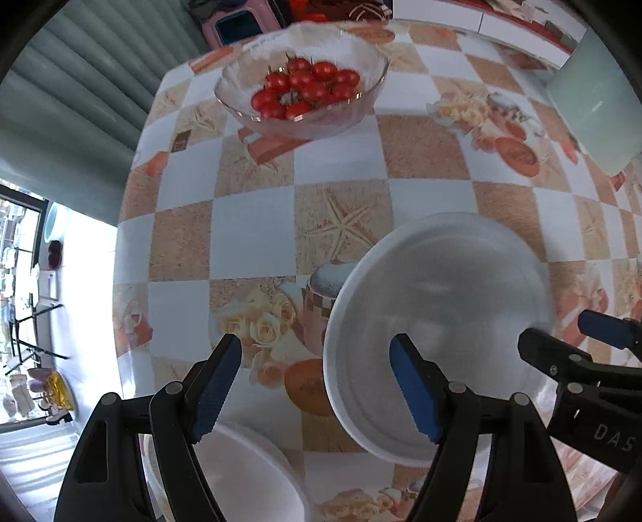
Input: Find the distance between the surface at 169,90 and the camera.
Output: 20.0cm
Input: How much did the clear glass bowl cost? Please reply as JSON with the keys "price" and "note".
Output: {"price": null, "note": "The photo doesn't show what the bowl cost, so I can't tell."}
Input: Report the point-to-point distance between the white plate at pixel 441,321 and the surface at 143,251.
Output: 23.1cm
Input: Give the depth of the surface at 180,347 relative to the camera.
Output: 15.8cm
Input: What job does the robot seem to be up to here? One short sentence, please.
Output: It seems to be getting ready to handle the dishes or move the small red tomatoes on the table.
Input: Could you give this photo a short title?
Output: Robot Grippers at a Checkered Table
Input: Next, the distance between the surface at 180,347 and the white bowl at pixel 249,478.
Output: 11.8cm
